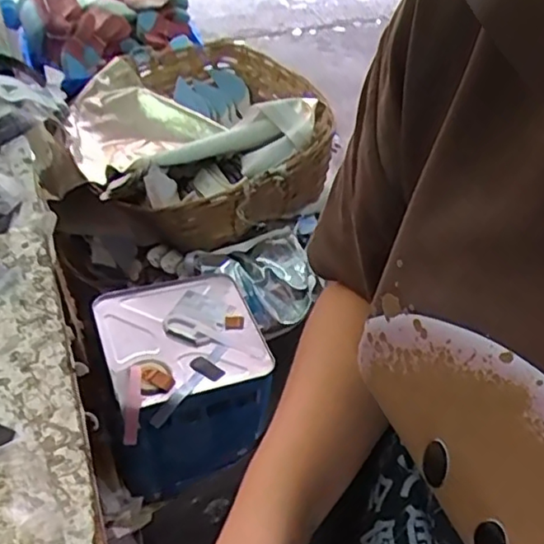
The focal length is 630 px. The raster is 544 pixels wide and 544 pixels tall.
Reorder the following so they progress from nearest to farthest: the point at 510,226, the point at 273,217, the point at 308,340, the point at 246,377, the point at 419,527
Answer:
the point at 510,226 < the point at 419,527 < the point at 308,340 < the point at 246,377 < the point at 273,217

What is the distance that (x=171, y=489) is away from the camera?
44.28 inches

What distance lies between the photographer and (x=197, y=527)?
471 mm

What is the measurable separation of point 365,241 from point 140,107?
1210 millimetres

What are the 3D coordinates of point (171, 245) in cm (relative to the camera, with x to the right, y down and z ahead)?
(-20.3, -5.4, 128.3)

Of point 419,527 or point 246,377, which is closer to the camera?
point 419,527

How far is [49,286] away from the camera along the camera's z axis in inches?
21.54

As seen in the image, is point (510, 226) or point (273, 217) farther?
point (273, 217)

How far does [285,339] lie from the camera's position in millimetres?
1278

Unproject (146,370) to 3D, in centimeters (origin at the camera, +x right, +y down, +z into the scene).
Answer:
(-19.8, 15.5, 99.4)

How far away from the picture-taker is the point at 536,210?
9.00 inches

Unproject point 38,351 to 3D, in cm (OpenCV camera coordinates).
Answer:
(-17.9, 6.1, 48.8)

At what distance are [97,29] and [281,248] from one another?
2.537 feet

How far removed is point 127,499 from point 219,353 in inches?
10.86

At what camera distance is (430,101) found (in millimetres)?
280

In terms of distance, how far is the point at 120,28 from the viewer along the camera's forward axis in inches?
66.80

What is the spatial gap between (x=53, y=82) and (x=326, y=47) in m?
1.709

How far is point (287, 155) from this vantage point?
1217 millimetres

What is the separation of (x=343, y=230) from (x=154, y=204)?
2.656ft

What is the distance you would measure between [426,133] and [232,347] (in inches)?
31.34

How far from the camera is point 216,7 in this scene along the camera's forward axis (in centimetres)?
233.2

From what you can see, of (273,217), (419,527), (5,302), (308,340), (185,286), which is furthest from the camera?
(273,217)

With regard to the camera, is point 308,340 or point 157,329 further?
point 157,329
